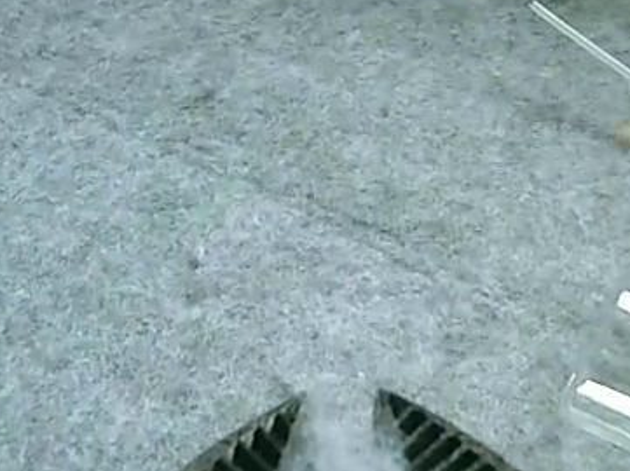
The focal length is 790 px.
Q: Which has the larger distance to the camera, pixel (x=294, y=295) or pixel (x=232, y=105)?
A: Pixel (x=232, y=105) is farther.
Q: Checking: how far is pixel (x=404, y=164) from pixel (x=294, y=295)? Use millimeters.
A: Best guess: 63 mm.
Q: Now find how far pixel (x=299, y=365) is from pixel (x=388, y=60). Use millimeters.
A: That's roughly 133 mm.
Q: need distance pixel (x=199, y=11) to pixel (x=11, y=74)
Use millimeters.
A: The distance is about 75 mm.
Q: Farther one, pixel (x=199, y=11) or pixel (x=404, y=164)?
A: The farther one is pixel (x=199, y=11).
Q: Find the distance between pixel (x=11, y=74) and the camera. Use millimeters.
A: Somewhere near 305 mm.
